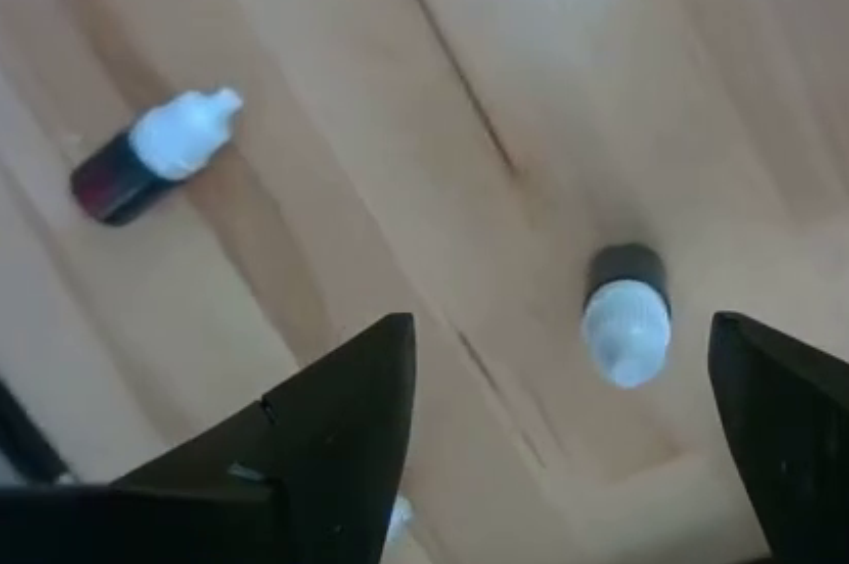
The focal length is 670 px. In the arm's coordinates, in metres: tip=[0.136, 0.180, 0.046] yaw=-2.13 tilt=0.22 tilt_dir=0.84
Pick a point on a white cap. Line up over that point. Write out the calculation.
White cap: pixel (624, 321)
Where the gripper would land: (609, 240)
Offset right in the picture ≈ 0.006 m
Offset up in the picture ≈ -0.007 m
Picture right, in the arm's axes = (cos(yaw), sin(yaw)) = (cos(-2.13), sin(-2.13)) = (-0.531, -0.848)
Picture up, in the arm's axes = (-sin(yaw), cos(yaw)) = (0.848, -0.531)
Move = offset right * picture right + offset up * picture up = 0.006 * (-0.531, -0.848) + (-0.007) * (0.848, -0.531) = (-0.009, -0.001) m
Target = tip + move = (0.136, 0.180) + (-0.009, -0.001) = (0.127, 0.179) m
Length of the move = sqrt((-0.009)^2 + (-0.001)^2) = 0.009 m
Lined up before moving (within 0.02 m)? 0.009 < 0.02, so yes
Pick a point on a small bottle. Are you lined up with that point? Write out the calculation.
Small bottle: pixel (174, 137)
Where the gripper would land: (609, 240)
Offset right in the picture ≈ -0.103 m
Offset up in the picture ≈ 0.024 m
Picture right, in the arm's axes = (cos(yaw), sin(yaw)) = (cos(-2.13), sin(-2.13)) = (-0.531, -0.848)
Picture up, in the arm's axes = (-sin(yaw), cos(yaw)) = (0.848, -0.531)
Move = offset right * picture right + offset up * picture up = -0.103 * (-0.531, -0.848) + 0.024 * (0.848, -0.531) = (0.075, 0.075) m
Target = tip + move = (0.136, 0.180) + (0.075, 0.075) = (0.211, 0.255) m
Length of the move = sqrt(0.075^2 + 0.075^2) = 0.106 m
Lined up (within 0.02 m)? 0.106 >= 0.02, so no
